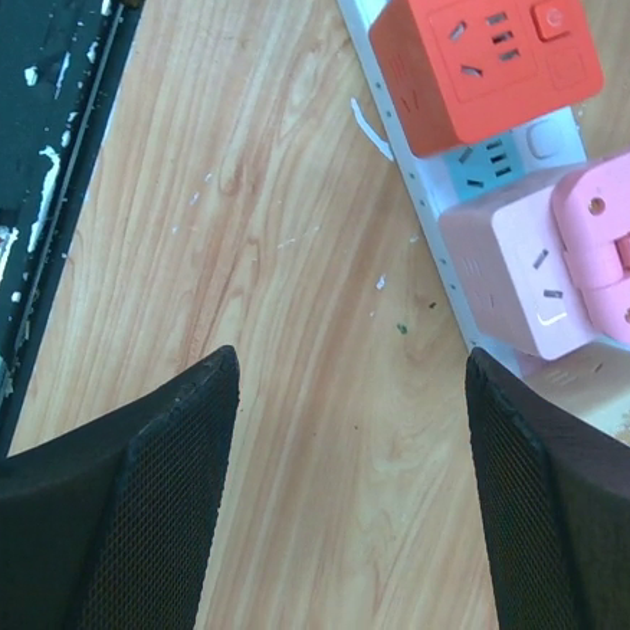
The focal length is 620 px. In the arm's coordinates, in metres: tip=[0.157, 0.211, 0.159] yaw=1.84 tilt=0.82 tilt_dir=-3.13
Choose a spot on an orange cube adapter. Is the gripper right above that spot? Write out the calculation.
Orange cube adapter: pixel (481, 39)
Spot straight below the gripper: (281, 297)
Error right in the picture ≈ 0.056 m
Error up in the picture ≈ 0.095 m
Picture right, in the arm's axes = (cos(yaw), sin(yaw)) = (cos(1.84), sin(1.84)) = (-0.266, 0.964)
Picture up, in the arm's axes = (-sin(yaw), cos(yaw)) = (-0.964, -0.266)
Move = error right × picture right + error up × picture up = 0.056 × (-0.266, 0.964) + 0.095 × (-0.964, -0.266) = (-0.106, 0.029) m
Target = tip + move = (0.157, 0.211) + (-0.106, 0.029) = (0.051, 0.240) m
Length of the move = √((-0.106)² + 0.029²) = 0.110 m
Lined up (within 0.02 m)? 0.110 ≥ 0.02, so no
